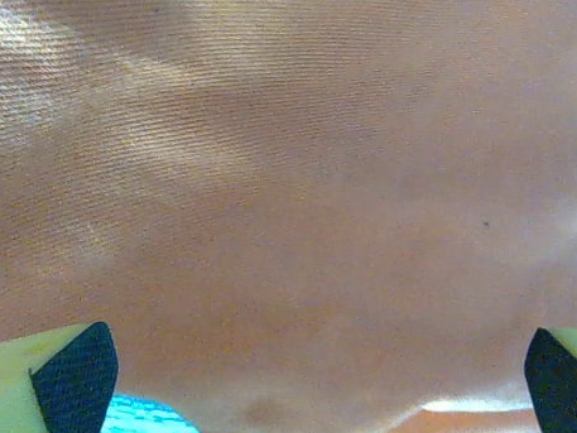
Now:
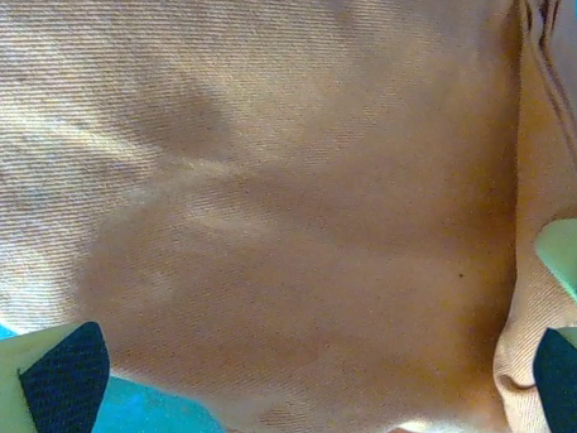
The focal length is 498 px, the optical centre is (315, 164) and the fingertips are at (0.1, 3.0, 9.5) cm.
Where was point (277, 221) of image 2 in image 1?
[259, 154]
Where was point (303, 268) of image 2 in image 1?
[297, 215]
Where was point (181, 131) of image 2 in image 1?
[108, 9]
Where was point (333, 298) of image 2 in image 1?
[337, 254]
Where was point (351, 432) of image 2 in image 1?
[362, 422]
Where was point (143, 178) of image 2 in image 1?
[47, 79]
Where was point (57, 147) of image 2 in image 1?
out of view
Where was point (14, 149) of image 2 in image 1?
out of view
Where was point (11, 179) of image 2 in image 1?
out of view
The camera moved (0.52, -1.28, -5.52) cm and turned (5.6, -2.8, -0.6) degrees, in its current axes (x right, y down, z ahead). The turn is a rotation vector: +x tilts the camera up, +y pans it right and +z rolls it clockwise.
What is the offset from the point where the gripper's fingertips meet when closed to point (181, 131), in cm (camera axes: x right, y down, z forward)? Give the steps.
Match in image 1: (108, 9)
Lens distortion: small
Without the rotation = (108, 9) rotated by (-5.6, 2.8, 0.6) degrees = (142, 61)
Shift in y = 61 - 131 = -70 px
Pixels from centre = 61 - 164 = -103 px
Depth = (focal length * move down - pixels from centre * move ahead) / shift = (498 * (-1.28) - (-103) * (-5.52)) / (-70) = (-637.44 - 568.56) / (-70) = -1206 / (-70) = 17.2 cm
Right of the camera = (x - centre x) * depth / focal length = (181 - 315) * 17.2 / 498 = -4.6 cm
Down from the camera = (y - centre y) * depth / focal length = (131 - 164) * 17.2 / 498 = -1.1 cm
Offset = (right, down, depth) - fingertips = (-4.6, -1.1, 17.2) - (0.1, 3.0, 9.5) = (-4.7, -4.1, 7.7) cm
Would closing now pinch that exact spot? no
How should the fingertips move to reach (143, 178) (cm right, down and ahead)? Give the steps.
Match in image 1: (47, 79)
Lens distortion: small
Without the rotation = (47, 79) rotated by (-5.6, 2.8, 0.6) degrees = (81, 127)
Shift in x = 81 - 143 = -62 px
Pixels from centre = 81 - 315 = -234 px
Depth = (focal length * move right - pixels from centre * move ahead) / shift = (498 * 0.52 - (-234) * (-5.52)) / (-62) = (258.96 - 1291.68) / (-62) = -1032.72 / (-62) = 16.7 cm
Right of the camera = (x - centre x) * depth / focal length = (143 - 315) * 16.7 / 498 = -5.8 cm
Down from the camera = (y - centre y) * depth / focal length = (178 - 164) * 16.7 / 498 = 0.5 cm
Offset = (right, down, depth) - fingertips = (-5.8, 0.5, 16.7) - (0.1, 3.0, 9.5) = (-5.9, -2.5, 7.2) cm
Would closing now pinch that exact spot? no
